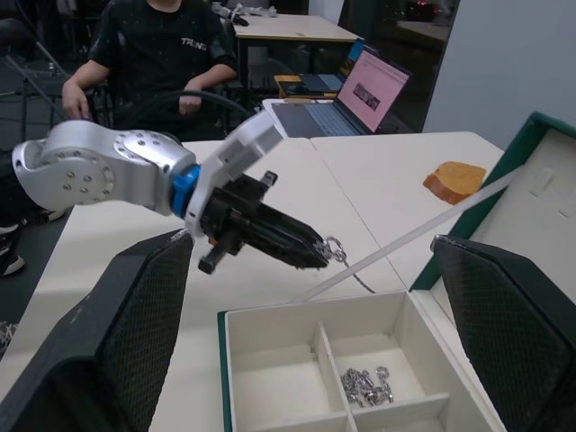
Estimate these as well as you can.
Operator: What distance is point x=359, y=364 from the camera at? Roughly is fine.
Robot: It's 0.31 metres away.
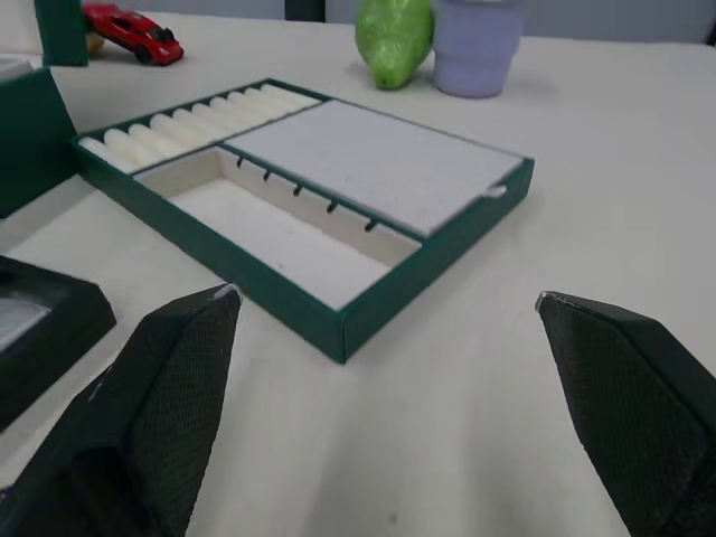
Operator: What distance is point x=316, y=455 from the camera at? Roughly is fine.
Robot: It's 0.13 metres away.
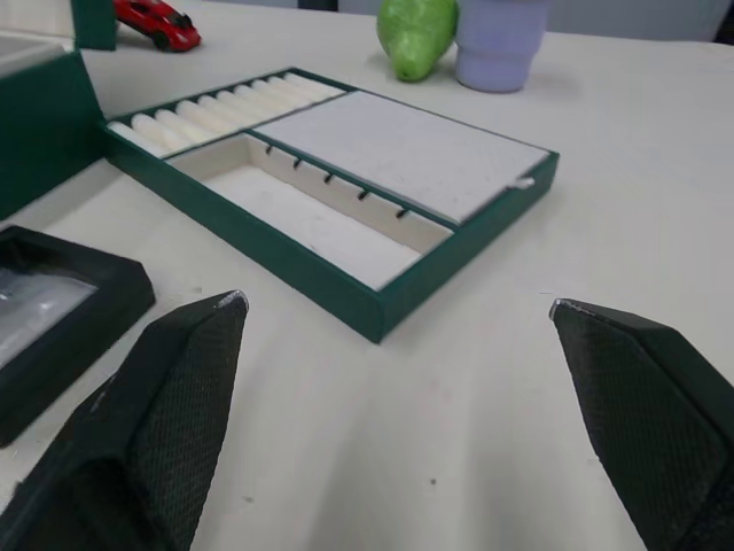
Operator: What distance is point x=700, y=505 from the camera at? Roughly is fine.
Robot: It's 0.06 metres away.
